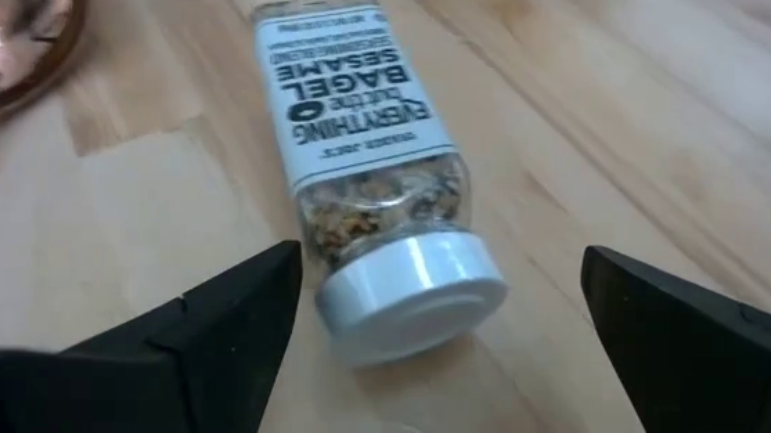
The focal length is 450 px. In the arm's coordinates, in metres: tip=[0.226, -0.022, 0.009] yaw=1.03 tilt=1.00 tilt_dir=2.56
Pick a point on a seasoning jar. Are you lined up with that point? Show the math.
Seasoning jar: at (361, 198)
Where the gripper would land if lowered straight down: (446, 263)
Error right in the picture ≈ -0.021 m
Error up in the picture ≈ 0.008 m
Picture right, in the arm's axes = (cos(yaw), sin(yaw)) = (cos(1.03), sin(1.03)) = (0.515, 0.857)
Picture up, in the arm's axes = (-sin(yaw), cos(yaw)) = (-0.857, 0.515)
Move = error right · picture right + error up · picture up = -0.021 · (0.515, 0.857) + 0.008 · (-0.857, 0.515) = (-0.018, -0.014) m
New position = tip + move = (0.226, -0.022) + (-0.018, -0.014) = (0.208, -0.036) m
Length of the move = √((-0.018)² + (-0.014)²) = 0.023 m
Lined up (within 0.02 m)? 0.023 ≥ 0.02, so no
